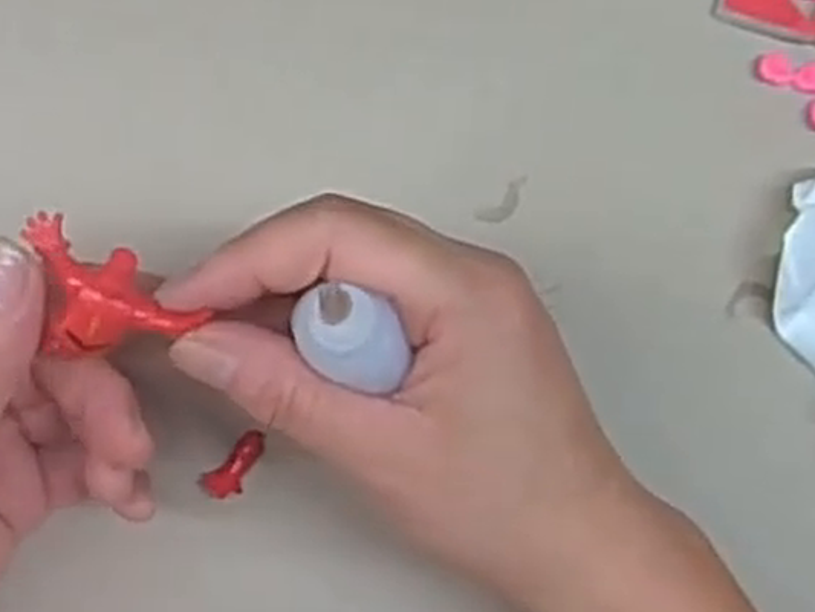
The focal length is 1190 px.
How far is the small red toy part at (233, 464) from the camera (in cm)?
36.0
